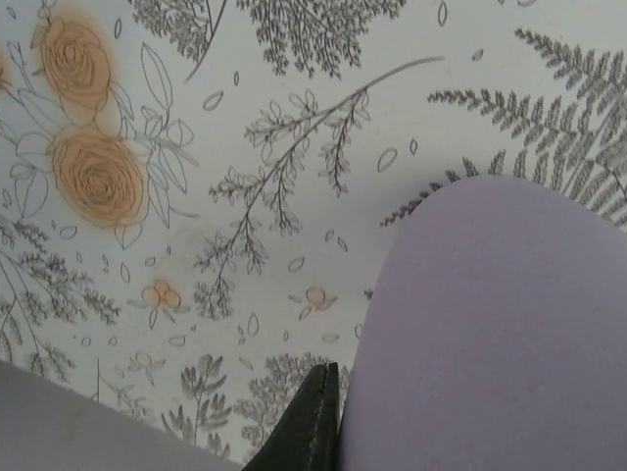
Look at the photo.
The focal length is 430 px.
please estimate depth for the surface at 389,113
Its depth is about 12.7 cm.

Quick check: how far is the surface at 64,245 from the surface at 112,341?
4.9 cm

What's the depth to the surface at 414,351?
It's 6.9 cm away.

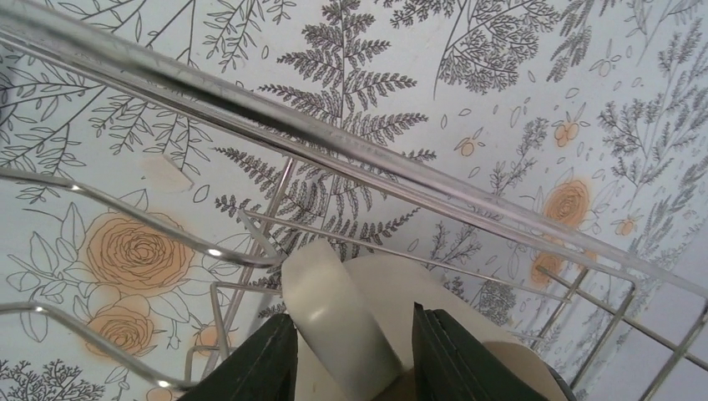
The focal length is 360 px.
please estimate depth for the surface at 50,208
Its depth is about 13.2 cm.

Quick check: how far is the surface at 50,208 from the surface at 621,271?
35.4 cm

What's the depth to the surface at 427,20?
It's 15.4 cm away.

